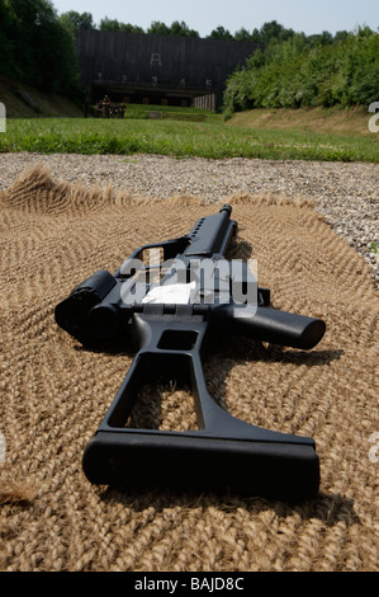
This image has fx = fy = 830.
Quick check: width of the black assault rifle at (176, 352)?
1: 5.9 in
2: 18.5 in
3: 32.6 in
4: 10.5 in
4: 10.5 in
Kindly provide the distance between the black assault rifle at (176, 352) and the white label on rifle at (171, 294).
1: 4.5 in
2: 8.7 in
1: 4.5 in
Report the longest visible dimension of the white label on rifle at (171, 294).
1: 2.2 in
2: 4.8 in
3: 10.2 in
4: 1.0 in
1: 2.2 in
